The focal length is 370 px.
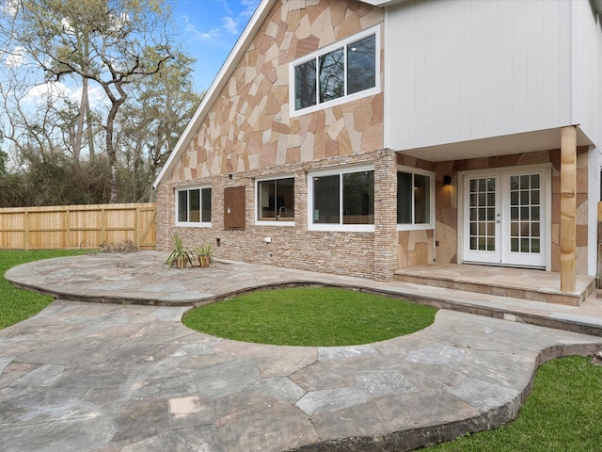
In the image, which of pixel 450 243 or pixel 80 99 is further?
pixel 80 99

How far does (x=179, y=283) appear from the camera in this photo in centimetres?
713

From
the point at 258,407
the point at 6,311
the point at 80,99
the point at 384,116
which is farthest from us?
the point at 80,99

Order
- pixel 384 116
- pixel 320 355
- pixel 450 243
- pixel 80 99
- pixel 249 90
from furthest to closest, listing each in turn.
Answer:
pixel 80 99
pixel 249 90
pixel 450 243
pixel 384 116
pixel 320 355

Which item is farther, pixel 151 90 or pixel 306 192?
pixel 151 90

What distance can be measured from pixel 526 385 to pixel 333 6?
8.28 m

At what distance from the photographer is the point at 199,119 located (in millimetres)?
12188

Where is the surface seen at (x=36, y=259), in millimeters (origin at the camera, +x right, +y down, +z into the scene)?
(-8267, 1043, 11641)

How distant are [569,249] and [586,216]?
92.6 inches

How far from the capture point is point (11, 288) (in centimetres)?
716

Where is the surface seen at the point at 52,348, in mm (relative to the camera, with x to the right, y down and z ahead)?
(-2600, 1283, 3896)

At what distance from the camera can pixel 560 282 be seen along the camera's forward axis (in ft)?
19.3

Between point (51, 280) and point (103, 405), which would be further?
point (51, 280)

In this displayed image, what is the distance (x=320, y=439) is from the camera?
227 cm

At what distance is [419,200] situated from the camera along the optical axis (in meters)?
8.52

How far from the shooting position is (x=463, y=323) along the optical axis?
4.74 m

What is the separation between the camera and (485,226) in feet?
27.5

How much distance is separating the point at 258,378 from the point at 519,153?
7.27 meters

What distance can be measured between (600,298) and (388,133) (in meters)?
4.55

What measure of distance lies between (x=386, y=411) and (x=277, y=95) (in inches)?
341

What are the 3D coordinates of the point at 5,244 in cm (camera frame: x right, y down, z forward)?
(-1210, 75, 1525)

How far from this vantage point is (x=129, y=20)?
1875 centimetres

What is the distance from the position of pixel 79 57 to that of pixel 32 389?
20535 mm
